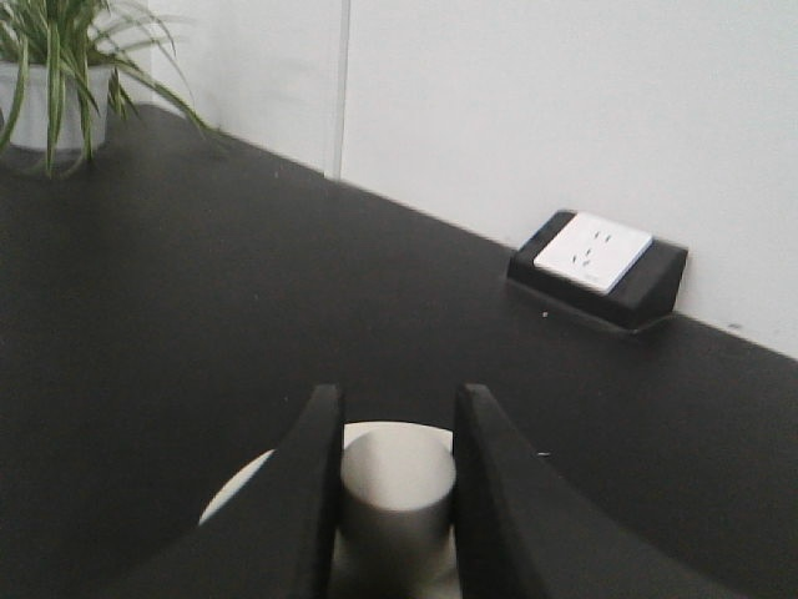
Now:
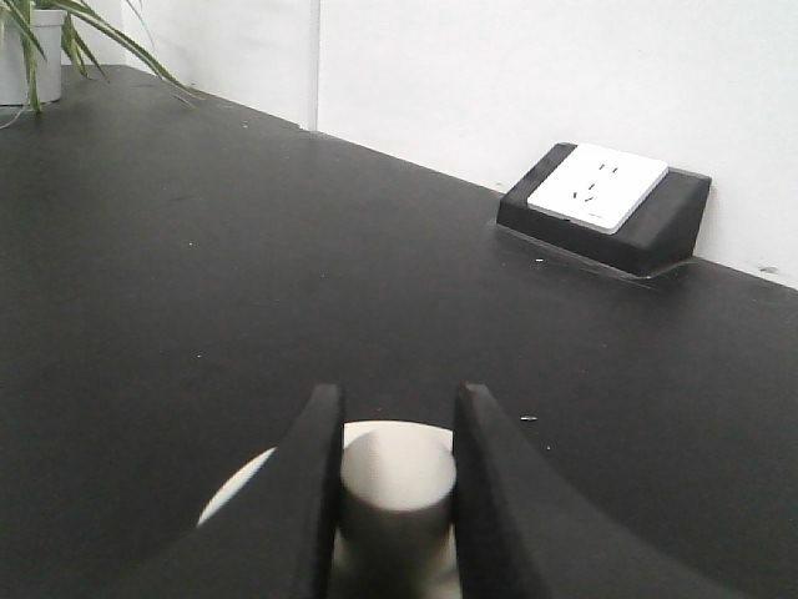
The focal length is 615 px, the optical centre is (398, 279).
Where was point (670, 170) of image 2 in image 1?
[654, 240]
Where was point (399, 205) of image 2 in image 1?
[423, 259]
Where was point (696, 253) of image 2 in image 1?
[675, 310]
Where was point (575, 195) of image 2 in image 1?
[574, 258]
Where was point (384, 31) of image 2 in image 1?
[406, 100]
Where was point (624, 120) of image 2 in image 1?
[616, 194]
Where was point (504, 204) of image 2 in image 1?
[513, 262]
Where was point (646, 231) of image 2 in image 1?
[634, 293]
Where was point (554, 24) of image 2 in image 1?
[557, 110]
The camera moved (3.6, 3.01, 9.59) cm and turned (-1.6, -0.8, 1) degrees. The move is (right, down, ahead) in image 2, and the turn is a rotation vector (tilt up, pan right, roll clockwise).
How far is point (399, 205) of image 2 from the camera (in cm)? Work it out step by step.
Same point in image 1: (423, 259)
Lens distortion: small
Without the rotation = (423, 259) rotated by (1.6, 0.8, -1) degrees = (431, 241)
Disparity in y = 241 − 205 = 36 px
Pixels from centre = 241 − 279 = -38 px
Depth = (focal length × move down − pixels from centre × move ahead) / disparity = (615 × 3.01 − (-38) × 9.59) / 36 = (1851.15 − (-364.42)) / 36 = 2215.57 / 36 = 61.5 cm
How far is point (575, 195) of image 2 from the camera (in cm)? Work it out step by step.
Same point in image 1: (574, 258)
Lens distortion: small
Without the rotation = (574, 258) rotated by (1.6, 0.8, -1) degrees = (583, 238)
Disparity in y = 238 − 195 = 43 px
Pixels from centre = 238 − 279 = -41 px
Depth = (focal length × move down − pixels from centre × move ahead) / disparity = (615 × 3.01 − (-41) × 9.59) / 43 = (1851.15 − (-393.19)) / 43 = 2244.34 / 43 = 52.2 cm
